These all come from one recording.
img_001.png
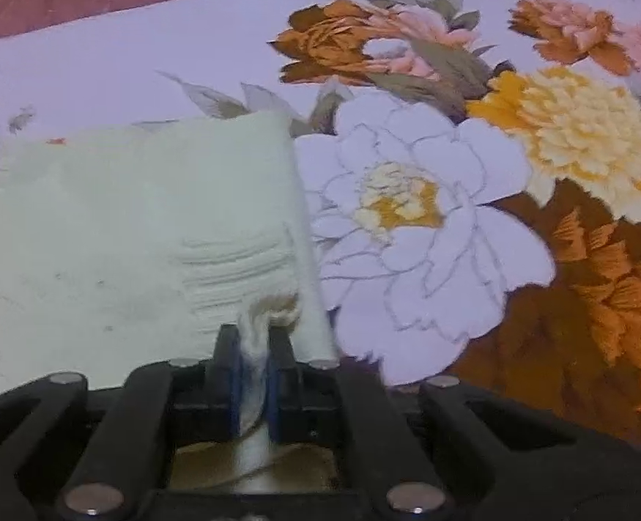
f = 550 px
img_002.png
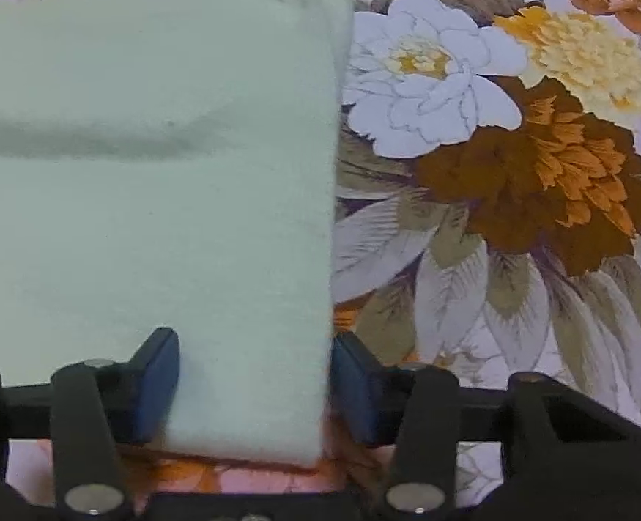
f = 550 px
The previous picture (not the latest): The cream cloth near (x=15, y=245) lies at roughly 196 mm from the camera.
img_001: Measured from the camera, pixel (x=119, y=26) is 353 mm away.
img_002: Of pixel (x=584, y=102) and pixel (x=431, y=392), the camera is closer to pixel (x=431, y=392).
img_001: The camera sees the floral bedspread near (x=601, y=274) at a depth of 190 mm.
